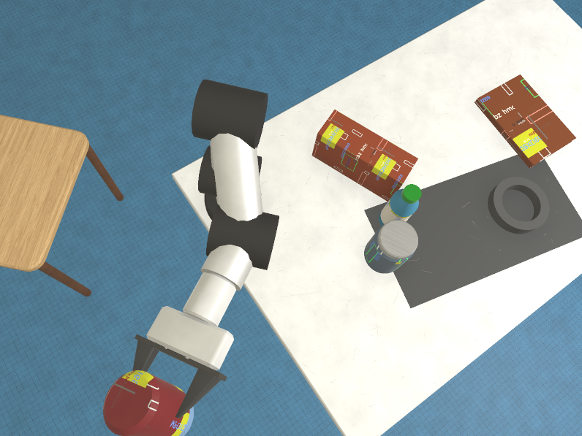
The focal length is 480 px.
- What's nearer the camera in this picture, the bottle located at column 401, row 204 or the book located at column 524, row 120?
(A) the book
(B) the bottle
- B
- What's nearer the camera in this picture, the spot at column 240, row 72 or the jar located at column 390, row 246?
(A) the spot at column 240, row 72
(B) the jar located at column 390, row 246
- B
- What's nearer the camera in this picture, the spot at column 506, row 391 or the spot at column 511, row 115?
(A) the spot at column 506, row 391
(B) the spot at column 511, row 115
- B
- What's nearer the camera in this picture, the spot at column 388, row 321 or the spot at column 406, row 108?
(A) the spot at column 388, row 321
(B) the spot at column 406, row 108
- A
